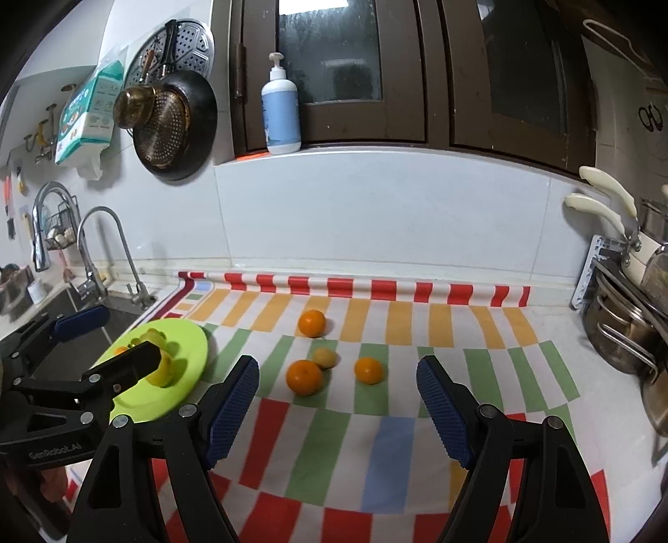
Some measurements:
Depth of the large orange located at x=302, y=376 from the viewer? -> 0.27 meters
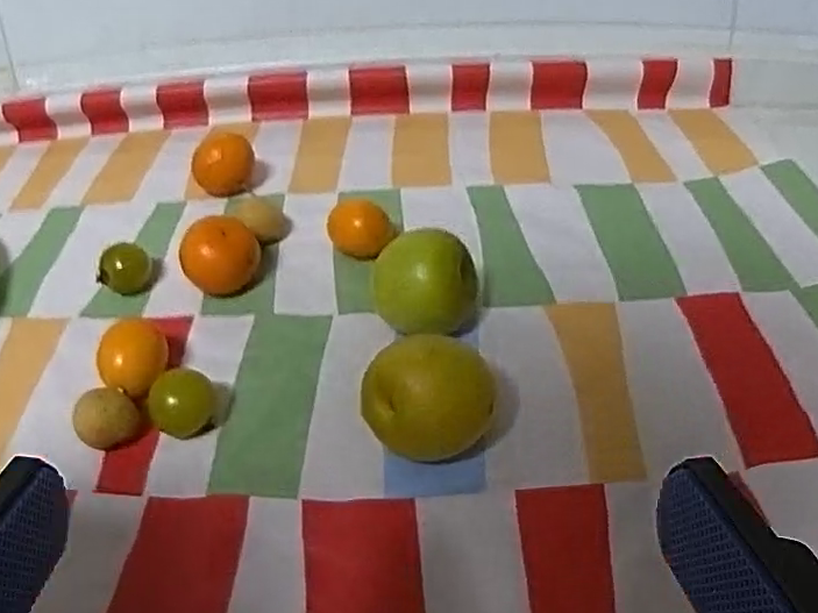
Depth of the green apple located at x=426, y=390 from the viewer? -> 0.25 meters
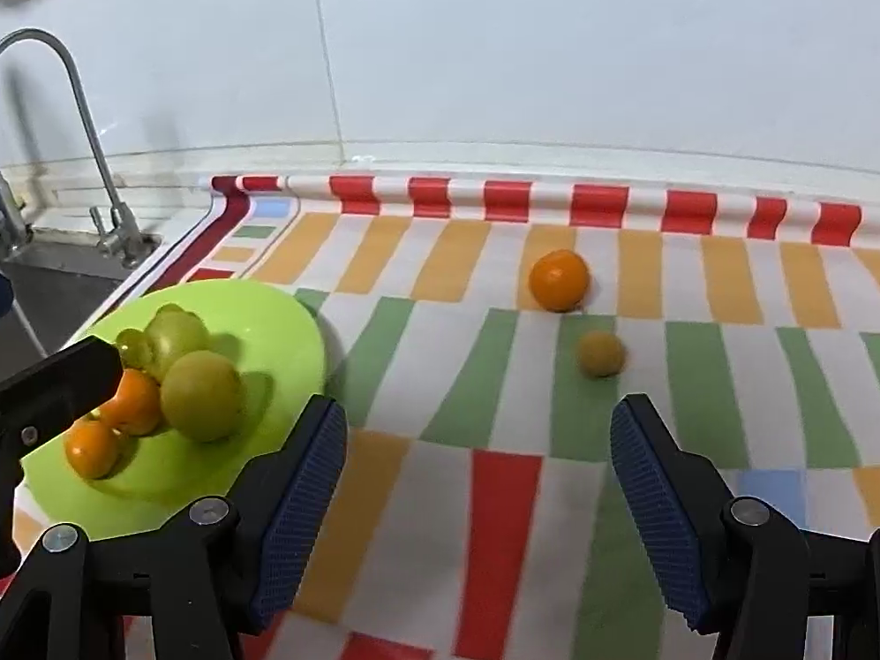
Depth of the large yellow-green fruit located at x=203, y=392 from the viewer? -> 0.25 meters
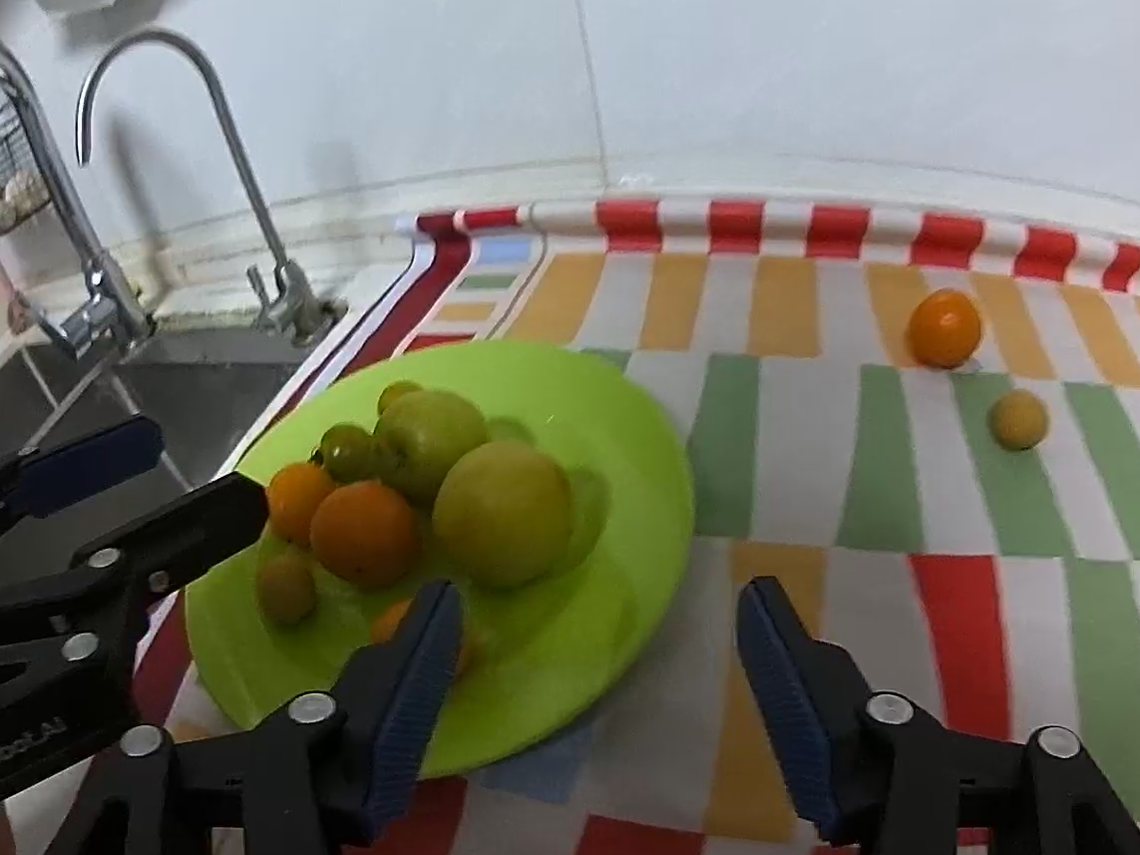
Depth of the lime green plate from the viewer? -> 0.19 meters
